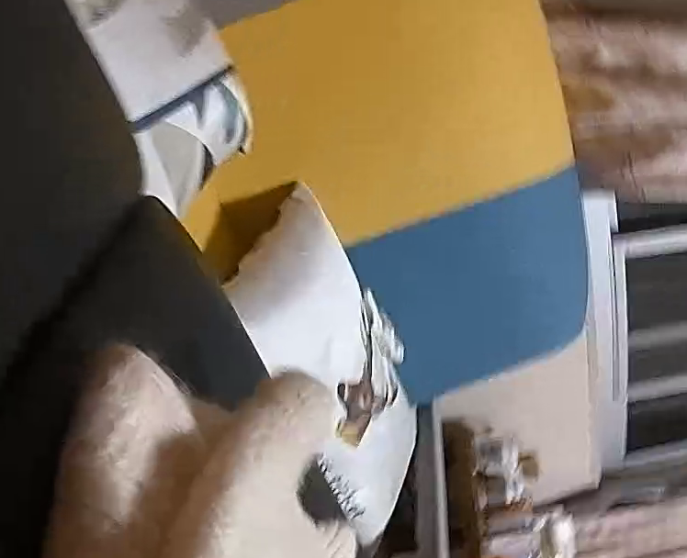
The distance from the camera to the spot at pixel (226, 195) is 0.803 m.
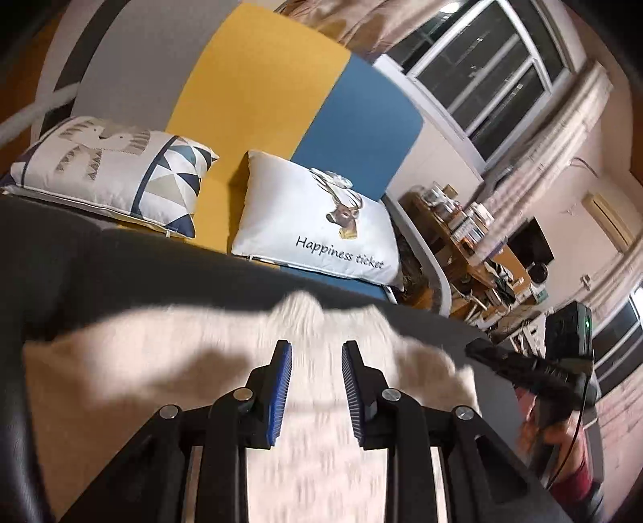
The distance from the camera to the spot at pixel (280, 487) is 0.103 m.
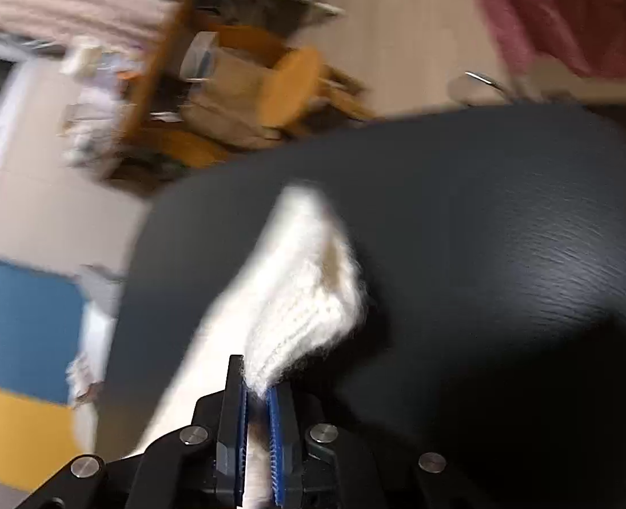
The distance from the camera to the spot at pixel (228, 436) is 0.075 m.
